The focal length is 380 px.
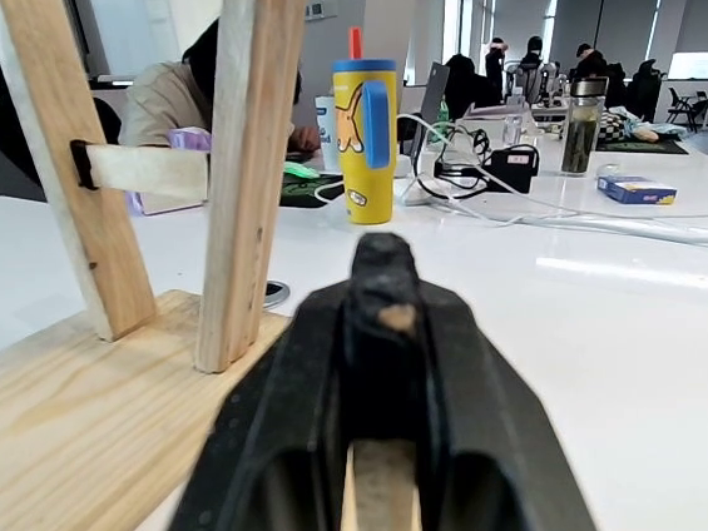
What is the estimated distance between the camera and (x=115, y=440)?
0.181 metres

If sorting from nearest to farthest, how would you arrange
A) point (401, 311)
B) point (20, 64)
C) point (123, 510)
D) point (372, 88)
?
1. point (401, 311)
2. point (123, 510)
3. point (20, 64)
4. point (372, 88)

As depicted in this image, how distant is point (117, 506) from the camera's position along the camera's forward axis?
0.502 feet

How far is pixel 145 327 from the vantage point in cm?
27.1

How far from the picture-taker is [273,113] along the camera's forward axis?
0.606 feet

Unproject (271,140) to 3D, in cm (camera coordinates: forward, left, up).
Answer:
(19.0, 4.0, 6.1)

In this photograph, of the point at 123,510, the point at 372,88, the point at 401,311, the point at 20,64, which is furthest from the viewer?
the point at 372,88

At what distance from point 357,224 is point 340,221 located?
31mm

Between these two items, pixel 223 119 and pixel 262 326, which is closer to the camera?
pixel 223 119

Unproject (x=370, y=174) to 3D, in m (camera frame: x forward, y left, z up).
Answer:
(0.507, -0.022, 0.120)

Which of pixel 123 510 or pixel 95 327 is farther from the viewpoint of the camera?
pixel 95 327

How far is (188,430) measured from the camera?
184mm

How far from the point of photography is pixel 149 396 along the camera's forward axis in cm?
20.7

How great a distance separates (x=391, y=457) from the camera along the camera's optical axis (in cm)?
7.1

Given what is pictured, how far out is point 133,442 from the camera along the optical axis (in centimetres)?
18.0

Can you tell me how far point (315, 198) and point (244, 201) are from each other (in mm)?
447

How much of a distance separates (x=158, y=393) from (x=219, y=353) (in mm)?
37

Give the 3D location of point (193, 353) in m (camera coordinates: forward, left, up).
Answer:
(0.238, 0.099, -0.055)

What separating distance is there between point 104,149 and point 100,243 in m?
0.058

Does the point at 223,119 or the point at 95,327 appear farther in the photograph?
the point at 95,327

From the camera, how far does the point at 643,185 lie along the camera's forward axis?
0.537 metres

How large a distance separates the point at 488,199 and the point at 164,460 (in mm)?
525
